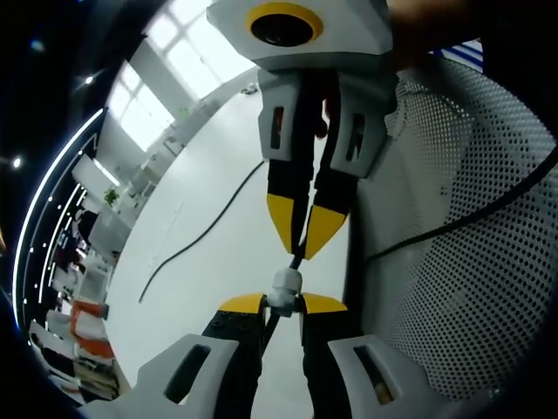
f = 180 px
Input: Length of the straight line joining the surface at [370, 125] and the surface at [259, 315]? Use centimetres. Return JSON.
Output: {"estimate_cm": 11.0}
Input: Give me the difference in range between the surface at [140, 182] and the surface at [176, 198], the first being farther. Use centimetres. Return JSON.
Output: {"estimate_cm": 152.3}
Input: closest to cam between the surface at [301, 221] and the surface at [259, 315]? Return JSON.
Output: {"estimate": "surface at [259, 315]"}
